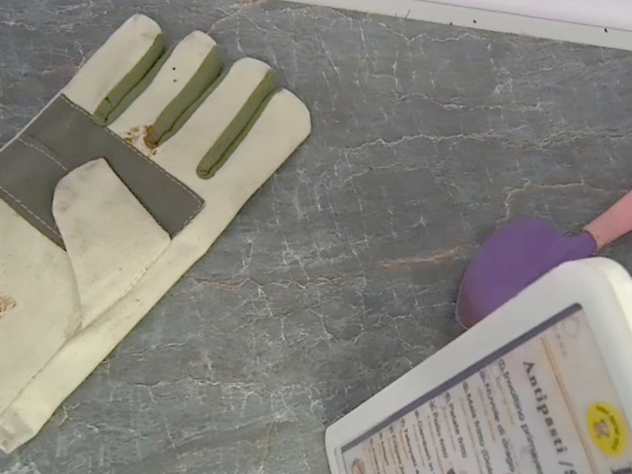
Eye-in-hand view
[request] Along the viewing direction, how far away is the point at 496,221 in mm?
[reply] Estimated at 391 millimetres.
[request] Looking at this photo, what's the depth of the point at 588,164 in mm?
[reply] The depth is 413 millimetres.
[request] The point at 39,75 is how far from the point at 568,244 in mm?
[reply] Estimated: 364 millimetres.
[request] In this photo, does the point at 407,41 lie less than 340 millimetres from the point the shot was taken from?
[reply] nope
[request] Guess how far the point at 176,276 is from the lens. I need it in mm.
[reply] I'd say 364 millimetres.
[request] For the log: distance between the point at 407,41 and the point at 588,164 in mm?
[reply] Somewhere around 160 millimetres.
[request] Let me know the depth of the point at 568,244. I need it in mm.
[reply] Somewhere near 374 millimetres.
